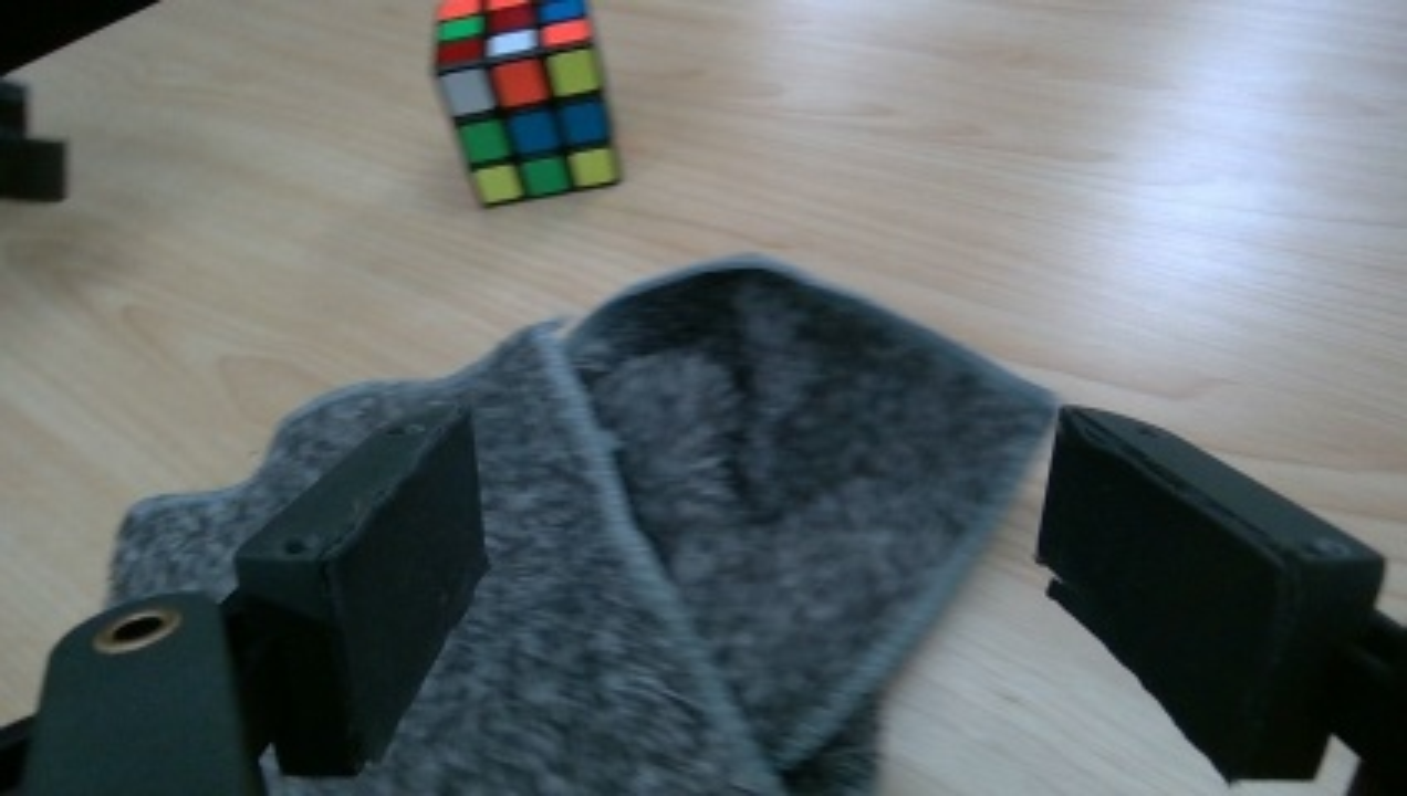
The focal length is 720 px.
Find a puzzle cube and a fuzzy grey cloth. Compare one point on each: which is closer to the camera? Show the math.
Puzzle cube: at (519, 74), depth ≈ 25.3 cm
Fuzzy grey cloth: at (754, 452), depth ≈ 18.7 cm
Compare the depths: 18.7 < 25.3
Closer: fuzzy grey cloth
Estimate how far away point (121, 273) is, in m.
0.282
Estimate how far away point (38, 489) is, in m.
0.217
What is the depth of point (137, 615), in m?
0.059
